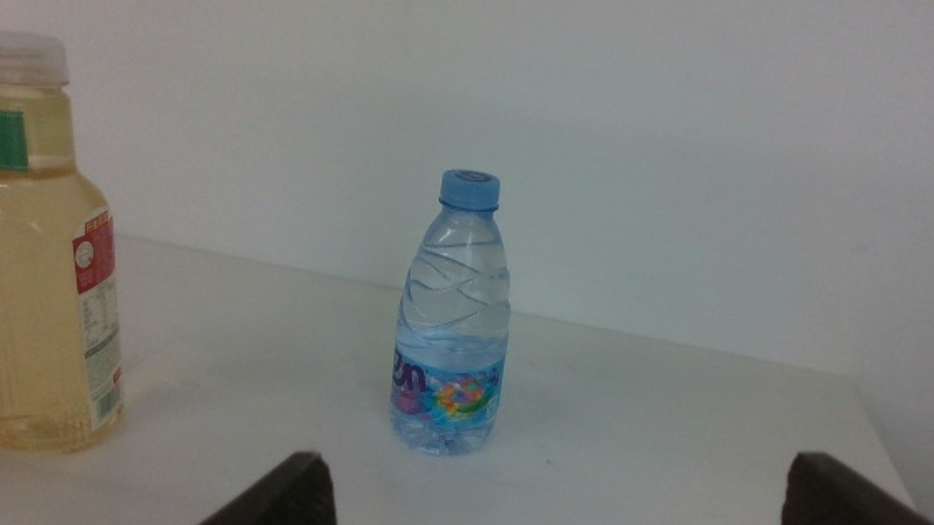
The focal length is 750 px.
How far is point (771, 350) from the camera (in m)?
0.671
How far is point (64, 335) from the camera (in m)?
0.380
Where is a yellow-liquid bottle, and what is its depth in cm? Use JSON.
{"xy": [54, 324], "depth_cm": 37.5}
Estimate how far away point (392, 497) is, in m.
0.416
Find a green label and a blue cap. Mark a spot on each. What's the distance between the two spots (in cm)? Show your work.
Green label: at (7, 119), depth ≈ 33.6 cm
Blue cap: at (469, 189), depth ≈ 40.7 cm
Gap in the image plane ≈ 20.1 cm
Depth gap = 40.7 - 33.6 = 7.1 cm
Distance = √(gap in the image plane² + depth gap²) = √(20.1² + 7.1²) = 21.3 cm
